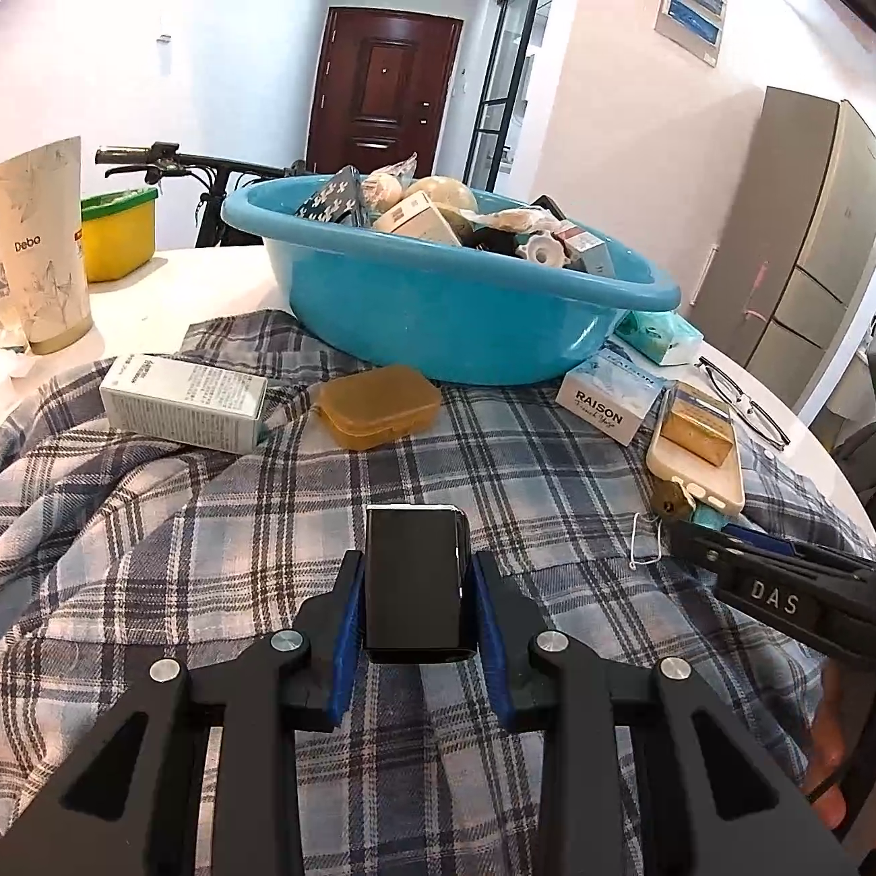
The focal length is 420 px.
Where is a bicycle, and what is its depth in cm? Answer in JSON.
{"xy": [162, 159], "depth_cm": 45.0}
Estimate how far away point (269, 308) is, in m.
0.30
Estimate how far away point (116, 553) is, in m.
0.13
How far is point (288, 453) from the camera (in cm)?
19.2
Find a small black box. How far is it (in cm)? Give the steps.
Position in the image: (417, 582)
Endpoints: (364, 584), (472, 584)
Span in pixels = 472 - 364 = 108 px
Real span ≈ 2.8 cm
Distance from the camera = focal length · real span / span in pixels = 420 · 2.8 / 108 = 10.9 cm
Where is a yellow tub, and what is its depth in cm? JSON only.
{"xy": [117, 223], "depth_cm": 28.6}
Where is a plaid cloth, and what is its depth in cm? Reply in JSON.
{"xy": [95, 552], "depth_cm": 12.6}
